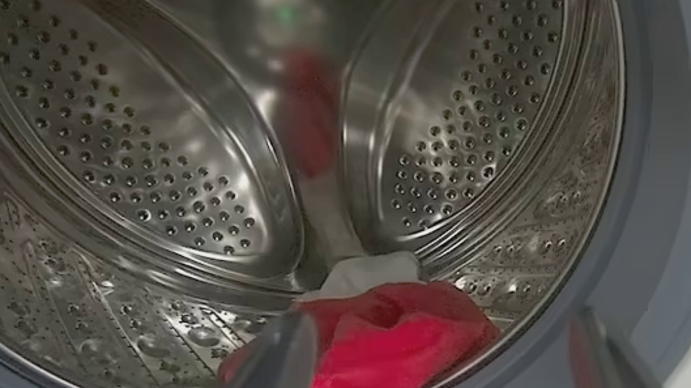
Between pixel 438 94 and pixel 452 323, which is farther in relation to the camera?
pixel 438 94

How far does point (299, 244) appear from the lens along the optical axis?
0.62 metres

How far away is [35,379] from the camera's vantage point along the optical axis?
1.011 ft

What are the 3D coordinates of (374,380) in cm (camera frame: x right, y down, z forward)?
(1.4, 9.2, 30.3)

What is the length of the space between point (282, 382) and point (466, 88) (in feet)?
1.62

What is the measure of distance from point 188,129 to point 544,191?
1.020 ft

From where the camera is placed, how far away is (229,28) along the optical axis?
1.764 feet

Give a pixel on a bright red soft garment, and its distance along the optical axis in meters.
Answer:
(374, 376), 0.304 meters

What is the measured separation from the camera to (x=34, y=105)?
1.870ft

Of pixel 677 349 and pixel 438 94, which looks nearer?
pixel 677 349

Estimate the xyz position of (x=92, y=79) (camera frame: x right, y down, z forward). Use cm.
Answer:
(-20.1, -9.0, 55.9)

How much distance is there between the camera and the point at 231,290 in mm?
627

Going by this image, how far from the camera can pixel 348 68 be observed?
1.784 ft

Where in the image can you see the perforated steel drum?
(126, 120)

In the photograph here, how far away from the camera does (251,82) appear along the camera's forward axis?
0.55m

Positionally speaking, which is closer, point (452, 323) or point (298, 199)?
point (452, 323)

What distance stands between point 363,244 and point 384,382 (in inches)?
12.90

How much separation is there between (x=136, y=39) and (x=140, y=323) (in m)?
0.23

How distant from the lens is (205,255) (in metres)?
0.62
